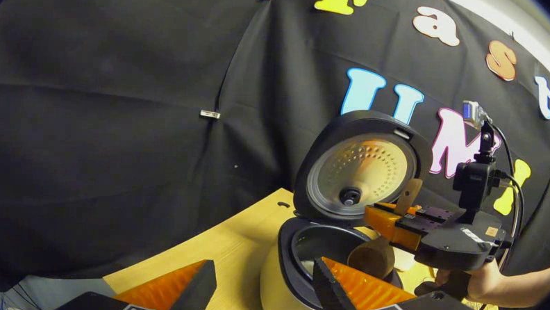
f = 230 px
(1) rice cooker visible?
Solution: Yes.
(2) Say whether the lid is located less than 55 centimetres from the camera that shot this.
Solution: Yes.
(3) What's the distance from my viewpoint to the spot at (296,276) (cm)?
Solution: 26.1 centimetres.
